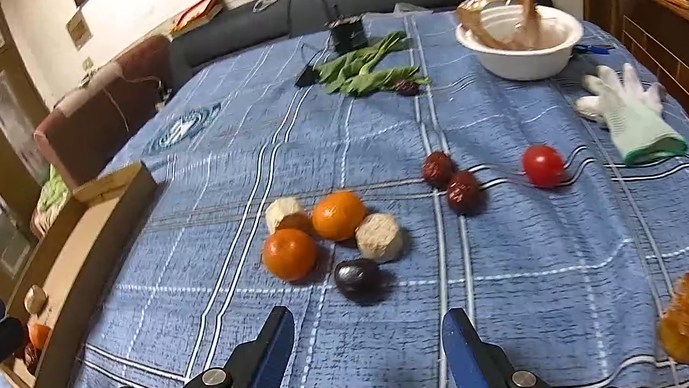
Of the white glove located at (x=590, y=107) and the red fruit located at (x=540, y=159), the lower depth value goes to the red fruit.
